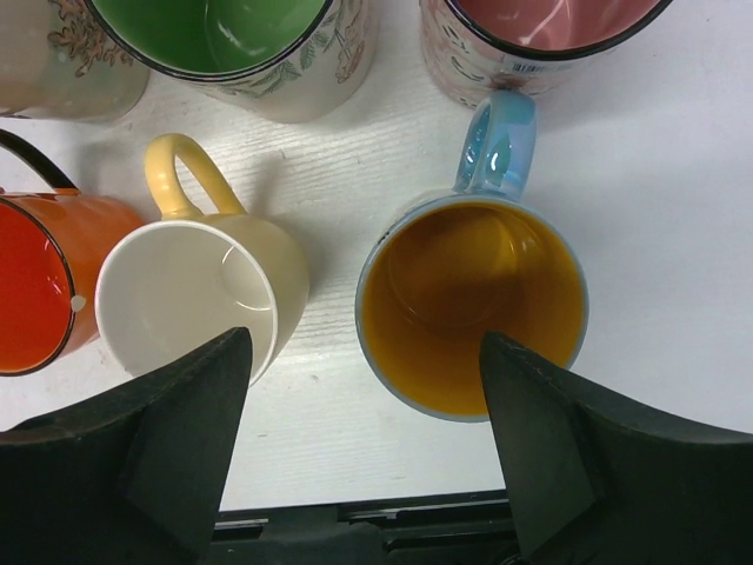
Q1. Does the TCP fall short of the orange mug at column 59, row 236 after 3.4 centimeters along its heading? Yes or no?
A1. yes

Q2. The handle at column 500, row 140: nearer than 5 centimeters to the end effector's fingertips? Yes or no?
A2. no

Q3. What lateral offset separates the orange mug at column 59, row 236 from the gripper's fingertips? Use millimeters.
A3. That's 143 millimeters to the left.

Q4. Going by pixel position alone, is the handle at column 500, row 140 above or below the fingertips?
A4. The handle at column 500, row 140 appears above the fingertips in the 2D image.

